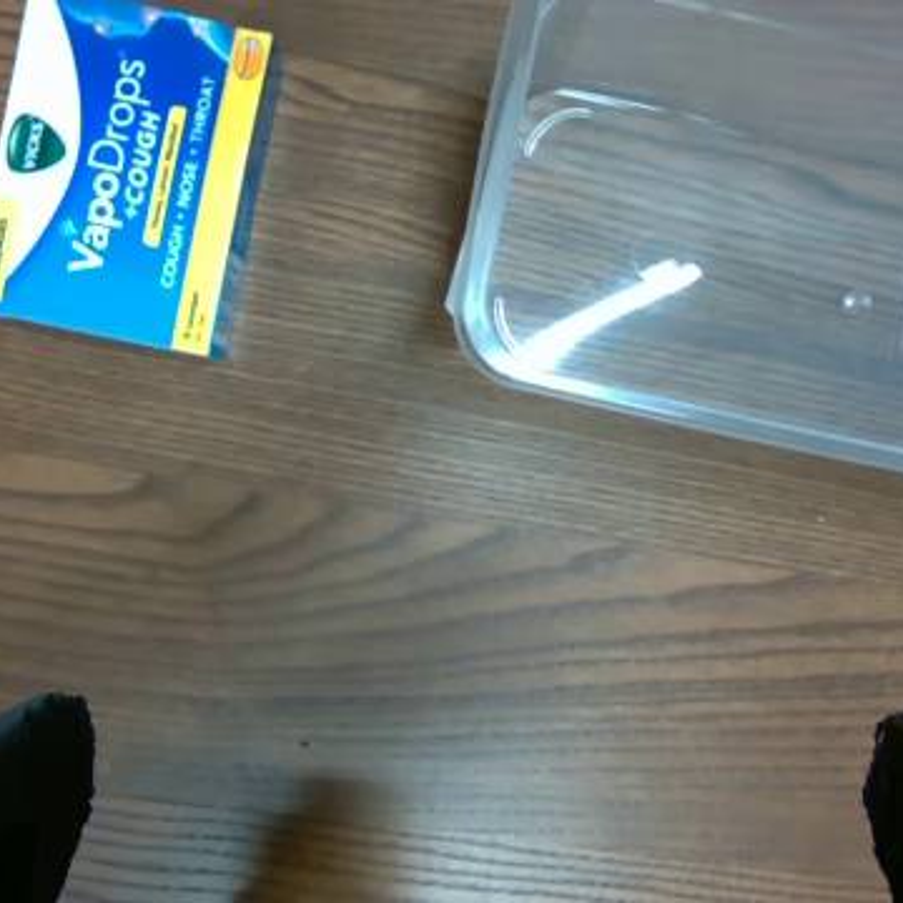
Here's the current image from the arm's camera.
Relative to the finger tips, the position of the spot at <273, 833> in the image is lower.
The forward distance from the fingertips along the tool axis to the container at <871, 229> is 26.0 cm.
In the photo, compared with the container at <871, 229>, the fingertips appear lower.
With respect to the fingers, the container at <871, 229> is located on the right.
